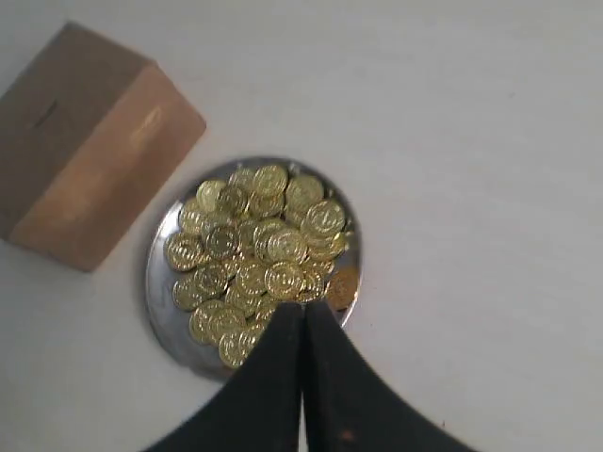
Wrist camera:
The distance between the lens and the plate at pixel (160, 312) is 0.409 metres.
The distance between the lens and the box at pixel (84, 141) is 0.378 metres.
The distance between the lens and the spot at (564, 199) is 0.338 metres.
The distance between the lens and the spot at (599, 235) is 0.322 metres.
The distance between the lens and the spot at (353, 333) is 0.352 metres.
